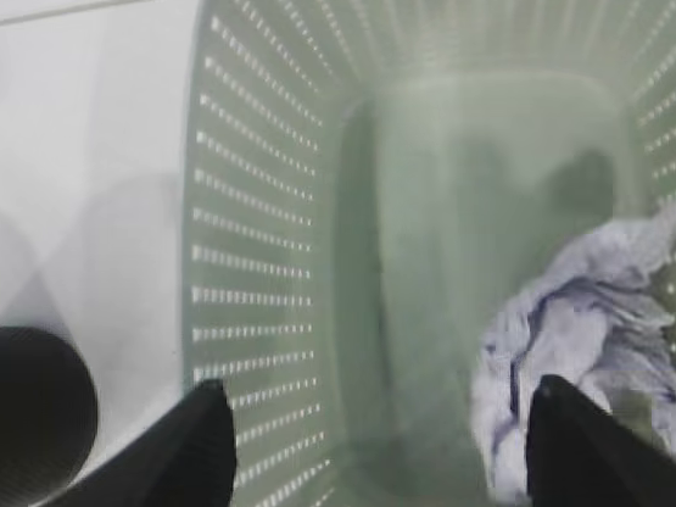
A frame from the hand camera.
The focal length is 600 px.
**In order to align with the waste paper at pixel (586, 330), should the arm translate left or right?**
Right

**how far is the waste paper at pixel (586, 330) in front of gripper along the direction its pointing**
Roughly 0.076 m

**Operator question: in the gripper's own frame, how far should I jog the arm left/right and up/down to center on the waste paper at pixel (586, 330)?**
Right: 0.073 m / down: 0.030 m

